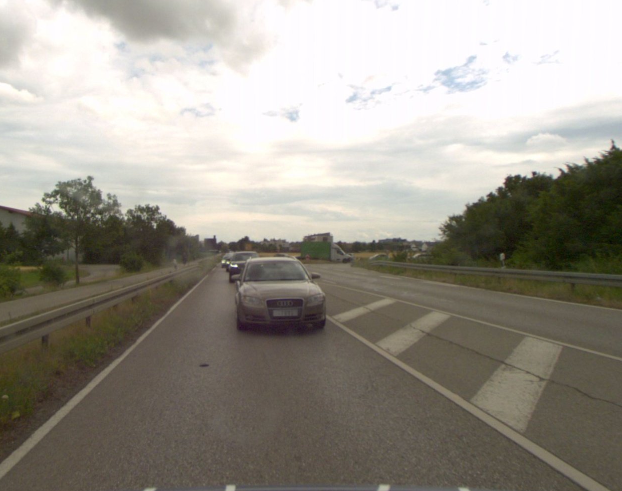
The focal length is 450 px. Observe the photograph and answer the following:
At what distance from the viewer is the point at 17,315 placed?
11966 mm

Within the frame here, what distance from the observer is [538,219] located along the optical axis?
25529mm

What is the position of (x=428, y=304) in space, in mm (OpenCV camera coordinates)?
(3256, 1783, 14284)

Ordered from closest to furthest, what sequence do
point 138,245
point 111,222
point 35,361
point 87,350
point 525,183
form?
point 35,361
point 87,350
point 111,222
point 525,183
point 138,245

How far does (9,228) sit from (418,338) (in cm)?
6647

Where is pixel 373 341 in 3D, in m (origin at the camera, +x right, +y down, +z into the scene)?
(1.02, 1.75, 8.53)

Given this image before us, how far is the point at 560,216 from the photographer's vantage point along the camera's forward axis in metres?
23.9

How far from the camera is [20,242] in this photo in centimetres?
5572

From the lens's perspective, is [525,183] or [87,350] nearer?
[87,350]

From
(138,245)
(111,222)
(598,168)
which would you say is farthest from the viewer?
(138,245)

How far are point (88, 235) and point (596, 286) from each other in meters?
23.4

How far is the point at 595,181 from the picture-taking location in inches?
974

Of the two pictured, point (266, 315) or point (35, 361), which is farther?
point (266, 315)

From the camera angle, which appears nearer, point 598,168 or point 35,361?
point 35,361

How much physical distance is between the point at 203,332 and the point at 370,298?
25.9 ft

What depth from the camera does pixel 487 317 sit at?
1158 centimetres

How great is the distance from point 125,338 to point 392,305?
827cm

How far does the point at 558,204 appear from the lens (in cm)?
2552

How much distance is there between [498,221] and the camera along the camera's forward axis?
36.2 meters

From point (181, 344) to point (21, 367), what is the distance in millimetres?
3089

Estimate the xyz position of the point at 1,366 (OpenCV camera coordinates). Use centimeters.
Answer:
(-339, 132, 438)

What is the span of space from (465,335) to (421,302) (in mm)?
5651

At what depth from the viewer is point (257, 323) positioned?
8.29m
